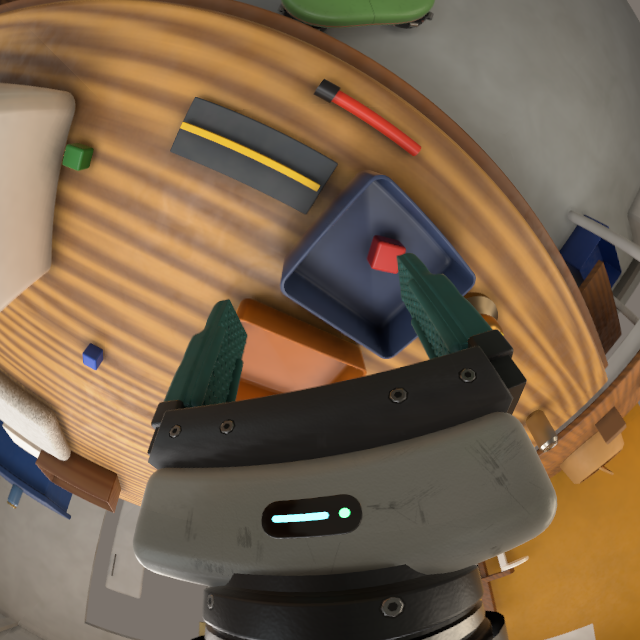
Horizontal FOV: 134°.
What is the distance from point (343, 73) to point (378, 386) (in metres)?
0.317

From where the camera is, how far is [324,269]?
343 mm

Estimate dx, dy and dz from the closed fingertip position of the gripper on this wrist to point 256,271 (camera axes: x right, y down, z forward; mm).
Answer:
(-80, -50, 192)

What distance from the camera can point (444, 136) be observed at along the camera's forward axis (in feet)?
0.829

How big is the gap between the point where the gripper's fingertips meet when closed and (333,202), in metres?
0.176

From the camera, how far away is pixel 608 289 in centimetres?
95.9

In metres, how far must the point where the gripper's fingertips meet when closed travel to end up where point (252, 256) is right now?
0.209

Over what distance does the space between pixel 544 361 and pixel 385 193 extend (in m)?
0.568

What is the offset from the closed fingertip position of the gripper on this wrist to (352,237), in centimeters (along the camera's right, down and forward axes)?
(4.1, -8.7, 16.7)

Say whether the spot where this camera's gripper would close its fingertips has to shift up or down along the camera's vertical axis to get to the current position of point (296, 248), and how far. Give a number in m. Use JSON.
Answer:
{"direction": "up", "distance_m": 0.068}

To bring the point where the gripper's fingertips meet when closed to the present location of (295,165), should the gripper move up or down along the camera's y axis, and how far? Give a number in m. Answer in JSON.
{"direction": "up", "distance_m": 0.153}

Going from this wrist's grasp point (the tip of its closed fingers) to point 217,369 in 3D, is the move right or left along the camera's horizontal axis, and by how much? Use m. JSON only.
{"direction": "left", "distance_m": 0.044}

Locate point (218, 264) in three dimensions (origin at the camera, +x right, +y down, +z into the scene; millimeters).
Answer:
(-132, -72, 335)

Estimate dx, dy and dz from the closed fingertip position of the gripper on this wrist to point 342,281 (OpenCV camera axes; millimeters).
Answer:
(31, -37, 201)

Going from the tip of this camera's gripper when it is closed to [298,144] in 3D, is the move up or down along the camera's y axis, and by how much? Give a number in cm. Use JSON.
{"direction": "up", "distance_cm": 17.2}

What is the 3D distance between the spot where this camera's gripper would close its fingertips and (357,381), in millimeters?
92

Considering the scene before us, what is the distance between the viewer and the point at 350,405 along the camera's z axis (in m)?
0.061

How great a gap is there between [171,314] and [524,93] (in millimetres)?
1697

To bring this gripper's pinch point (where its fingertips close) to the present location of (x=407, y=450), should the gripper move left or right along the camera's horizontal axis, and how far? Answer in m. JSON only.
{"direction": "right", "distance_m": 0.019}

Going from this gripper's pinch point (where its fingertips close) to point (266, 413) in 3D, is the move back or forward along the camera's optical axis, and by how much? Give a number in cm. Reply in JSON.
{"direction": "back", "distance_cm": 8.8}
